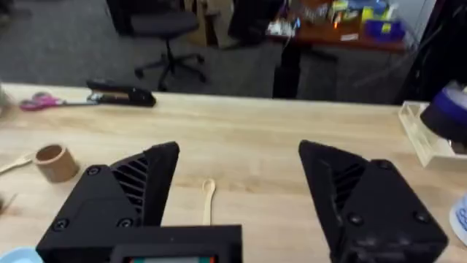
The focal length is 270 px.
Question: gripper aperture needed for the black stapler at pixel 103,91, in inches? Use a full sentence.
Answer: Side to side, the width of the black stapler at pixel 103,91 is about 2.1 inches.

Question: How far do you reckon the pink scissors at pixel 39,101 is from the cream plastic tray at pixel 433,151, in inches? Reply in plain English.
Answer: Straight-line distance, the pink scissors at pixel 39,101 to the cream plastic tray at pixel 433,151: 37.4 inches.

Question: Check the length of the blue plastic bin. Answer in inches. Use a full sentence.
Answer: The object referred to as the blue plastic bin is roughly 7.1 inches long.

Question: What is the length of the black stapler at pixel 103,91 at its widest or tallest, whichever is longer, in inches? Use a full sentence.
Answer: Measured end to end, the black stapler at pixel 103,91 is approximately 6.2 inches.

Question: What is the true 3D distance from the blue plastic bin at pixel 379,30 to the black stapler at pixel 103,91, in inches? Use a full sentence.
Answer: Measured point to point, the blue plastic bin at pixel 379,30 and the black stapler at pixel 103,91 are 49.4 inches apart.

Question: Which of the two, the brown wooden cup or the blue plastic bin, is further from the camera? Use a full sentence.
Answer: From the camera's viewpoint, the farther of the brown wooden cup and the blue plastic bin is the blue plastic bin.

